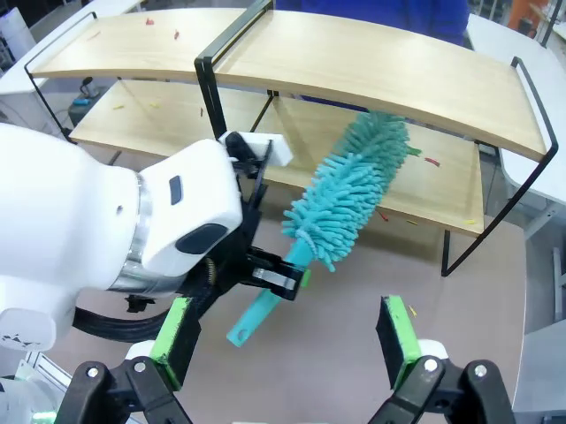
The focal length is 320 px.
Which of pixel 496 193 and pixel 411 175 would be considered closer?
pixel 411 175

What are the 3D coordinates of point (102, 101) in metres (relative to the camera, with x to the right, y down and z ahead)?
(-0.417, -0.270, 0.619)

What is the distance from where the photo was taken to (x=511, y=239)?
57.7 centimetres

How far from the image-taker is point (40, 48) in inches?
48.10

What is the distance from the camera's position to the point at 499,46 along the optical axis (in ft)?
3.397

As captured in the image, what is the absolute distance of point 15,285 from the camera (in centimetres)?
12.2

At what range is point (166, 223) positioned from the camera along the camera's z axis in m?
0.181

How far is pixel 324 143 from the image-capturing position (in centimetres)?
51.0

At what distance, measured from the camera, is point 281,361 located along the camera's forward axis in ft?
1.616

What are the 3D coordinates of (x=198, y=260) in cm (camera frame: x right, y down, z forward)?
(-5.5, 2.7, 20.1)

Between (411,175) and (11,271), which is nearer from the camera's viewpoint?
(11,271)

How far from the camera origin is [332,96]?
313mm

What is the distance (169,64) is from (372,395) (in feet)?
1.881

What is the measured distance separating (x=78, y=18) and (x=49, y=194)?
2.102 metres

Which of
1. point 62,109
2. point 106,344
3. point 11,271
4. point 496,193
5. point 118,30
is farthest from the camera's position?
point 62,109

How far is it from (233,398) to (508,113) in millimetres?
568

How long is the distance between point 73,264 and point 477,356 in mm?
606

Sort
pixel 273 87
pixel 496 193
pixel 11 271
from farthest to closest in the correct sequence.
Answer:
1. pixel 496 193
2. pixel 273 87
3. pixel 11 271

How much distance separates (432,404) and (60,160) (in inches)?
7.67

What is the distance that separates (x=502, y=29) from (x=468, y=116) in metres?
1.538

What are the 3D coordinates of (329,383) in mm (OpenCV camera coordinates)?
(75, 269, 470)

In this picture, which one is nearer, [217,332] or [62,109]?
[217,332]

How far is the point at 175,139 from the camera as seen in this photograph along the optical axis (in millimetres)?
536
